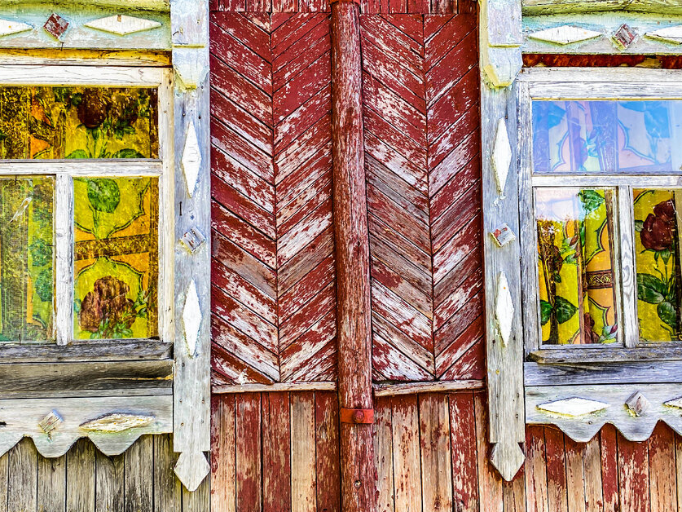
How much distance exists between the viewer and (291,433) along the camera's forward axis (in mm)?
3205

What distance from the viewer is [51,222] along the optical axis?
314 cm

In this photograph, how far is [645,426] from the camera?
3.31 meters

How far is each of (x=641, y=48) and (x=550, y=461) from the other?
206 cm

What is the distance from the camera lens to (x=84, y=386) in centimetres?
303

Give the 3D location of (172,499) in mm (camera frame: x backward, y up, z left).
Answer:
(-3139, -1124, 784)

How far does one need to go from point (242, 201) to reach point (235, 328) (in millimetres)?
605

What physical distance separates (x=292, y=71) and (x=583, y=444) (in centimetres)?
230

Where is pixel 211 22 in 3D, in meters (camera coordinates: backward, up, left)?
(-3.15, 1.13, 0.63)

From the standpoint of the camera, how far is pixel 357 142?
125 inches

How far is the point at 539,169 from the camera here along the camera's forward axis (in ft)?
11.2

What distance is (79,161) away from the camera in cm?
308

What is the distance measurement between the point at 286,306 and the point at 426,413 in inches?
33.5

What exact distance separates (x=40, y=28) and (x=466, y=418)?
2.72 metres

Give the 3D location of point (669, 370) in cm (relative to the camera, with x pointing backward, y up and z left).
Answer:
(-333, -55, -158)

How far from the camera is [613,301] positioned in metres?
3.42

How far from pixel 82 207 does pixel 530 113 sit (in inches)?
88.3

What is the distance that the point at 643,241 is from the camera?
3.50 metres
